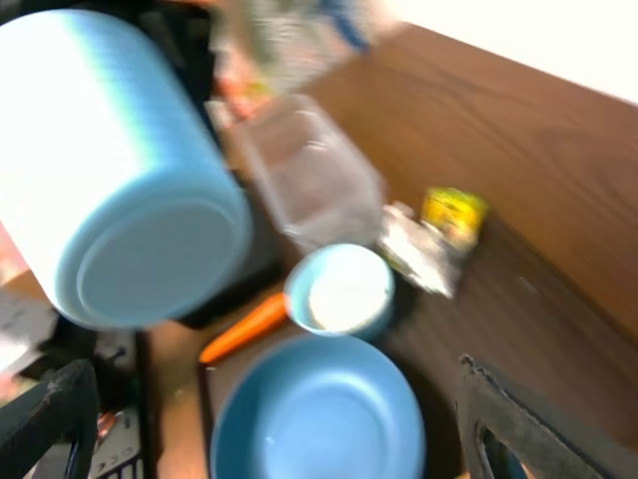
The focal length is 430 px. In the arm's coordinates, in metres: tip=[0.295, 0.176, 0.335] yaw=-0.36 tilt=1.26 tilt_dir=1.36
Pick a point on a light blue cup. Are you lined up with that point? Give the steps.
Light blue cup: at (114, 194)
Where the gripper would land, going straight down: below the image
Gap right in the image ≈ -0.027 m
Gap up in the image ≈ 0.040 m
Image right, in the arm's axes = (cos(yaw), sin(yaw)) = (cos(-0.36), sin(-0.36)) = (0.936, -0.352)
Image up, in the arm's axes = (-sin(yaw), cos(yaw)) = (0.352, 0.936)
Move = gap right × image right + gap up × image up = -0.027 × (0.936, -0.352) + 0.040 × (0.352, 0.936) = (-0.011, 0.047) m
Goal = tip + move = (0.295, 0.176) + (-0.011, 0.047) = (0.284, 0.223) m
Length of the move = √((-0.011)² + 0.047²) = 0.048 m
Lined up (within 0.02 m)? 0.048 ≥ 0.02, so no
